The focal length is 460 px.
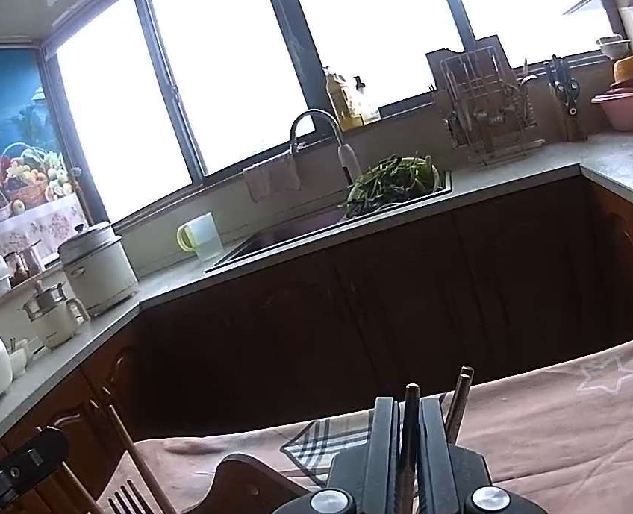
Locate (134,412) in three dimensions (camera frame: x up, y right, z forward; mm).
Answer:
(-473, -594, 1323)

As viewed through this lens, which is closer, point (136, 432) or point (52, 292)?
point (136, 432)

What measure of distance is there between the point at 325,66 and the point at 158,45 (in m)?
0.86

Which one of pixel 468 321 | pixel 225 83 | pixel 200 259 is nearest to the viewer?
pixel 468 321

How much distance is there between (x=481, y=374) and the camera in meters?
1.28

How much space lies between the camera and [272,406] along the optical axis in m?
1.50

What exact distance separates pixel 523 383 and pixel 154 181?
2.15 meters

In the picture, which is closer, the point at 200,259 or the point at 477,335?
the point at 477,335

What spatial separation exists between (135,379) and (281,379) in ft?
1.59

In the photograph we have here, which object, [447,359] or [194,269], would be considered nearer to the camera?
[447,359]

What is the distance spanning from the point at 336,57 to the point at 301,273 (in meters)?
1.03

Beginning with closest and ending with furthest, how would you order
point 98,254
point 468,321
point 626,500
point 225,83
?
point 626,500
point 468,321
point 98,254
point 225,83

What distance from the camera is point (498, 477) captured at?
1.037ft

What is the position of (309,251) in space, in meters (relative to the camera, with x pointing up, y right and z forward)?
(0.015, -0.020, 1.283)

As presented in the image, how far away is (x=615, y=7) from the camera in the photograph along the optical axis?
1.37m

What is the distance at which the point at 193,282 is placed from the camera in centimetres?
142.0

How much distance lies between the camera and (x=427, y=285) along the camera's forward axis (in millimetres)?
1231

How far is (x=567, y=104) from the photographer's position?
4.213 feet

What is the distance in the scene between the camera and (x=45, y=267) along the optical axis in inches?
71.55

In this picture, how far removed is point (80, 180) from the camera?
2.27 metres

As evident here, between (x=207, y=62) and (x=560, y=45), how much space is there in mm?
1549

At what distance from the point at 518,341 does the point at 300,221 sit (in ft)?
2.88

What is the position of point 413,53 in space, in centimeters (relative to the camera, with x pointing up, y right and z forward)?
(84.5, 36.9, 173.4)
